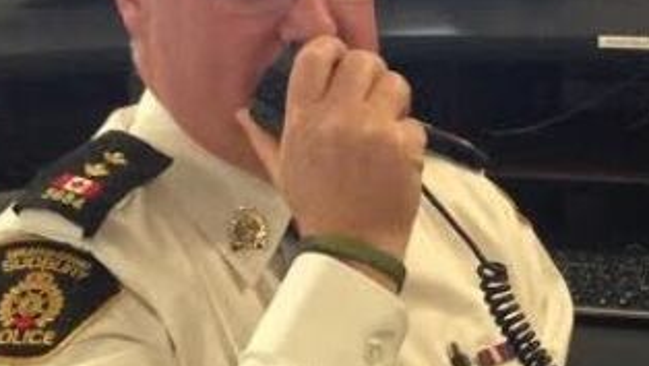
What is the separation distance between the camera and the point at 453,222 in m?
1.48

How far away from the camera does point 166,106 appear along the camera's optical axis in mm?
1315

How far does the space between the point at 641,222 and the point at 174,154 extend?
3.29ft

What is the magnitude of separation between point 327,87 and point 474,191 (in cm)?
32

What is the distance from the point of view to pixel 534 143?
2.27m

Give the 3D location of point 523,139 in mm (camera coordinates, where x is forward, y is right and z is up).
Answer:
(2282, 226, 49)

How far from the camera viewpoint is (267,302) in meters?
1.30

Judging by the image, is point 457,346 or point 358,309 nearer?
point 358,309

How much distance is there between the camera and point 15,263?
4.04ft

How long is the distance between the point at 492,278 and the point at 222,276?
0.81ft

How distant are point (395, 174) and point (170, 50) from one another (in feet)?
0.58

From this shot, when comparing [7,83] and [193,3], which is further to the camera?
[7,83]

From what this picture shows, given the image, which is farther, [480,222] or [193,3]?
[480,222]

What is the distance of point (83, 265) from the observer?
48.7 inches

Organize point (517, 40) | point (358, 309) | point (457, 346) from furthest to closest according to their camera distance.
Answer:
point (517, 40)
point (457, 346)
point (358, 309)

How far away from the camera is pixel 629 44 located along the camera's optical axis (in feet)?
6.52

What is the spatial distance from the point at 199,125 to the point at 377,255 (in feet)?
0.56

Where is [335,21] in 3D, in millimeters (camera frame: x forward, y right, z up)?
(1282, 7, 103)

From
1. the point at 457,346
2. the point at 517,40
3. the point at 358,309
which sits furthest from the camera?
the point at 517,40

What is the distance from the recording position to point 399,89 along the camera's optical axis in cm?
126

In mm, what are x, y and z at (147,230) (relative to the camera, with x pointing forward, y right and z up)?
(1282, -114, -31)

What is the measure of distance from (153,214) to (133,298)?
0.07 meters

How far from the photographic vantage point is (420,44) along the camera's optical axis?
205cm
